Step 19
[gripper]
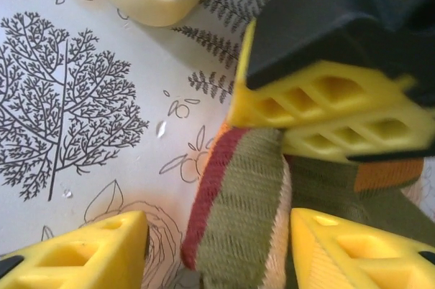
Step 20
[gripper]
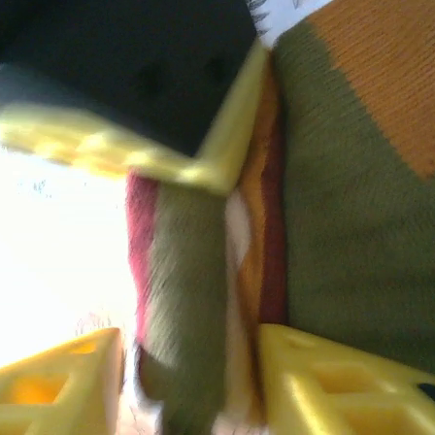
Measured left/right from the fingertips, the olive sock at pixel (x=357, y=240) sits 4.0 cm right.
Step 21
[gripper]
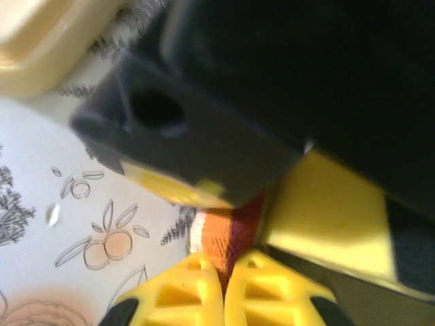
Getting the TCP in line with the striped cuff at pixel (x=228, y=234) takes 0.1 cm right and 1.5 cm up.
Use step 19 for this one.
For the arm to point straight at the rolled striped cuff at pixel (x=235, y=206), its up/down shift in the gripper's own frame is 0.9 cm up.
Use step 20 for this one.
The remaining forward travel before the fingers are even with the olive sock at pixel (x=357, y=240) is 0.8 cm.
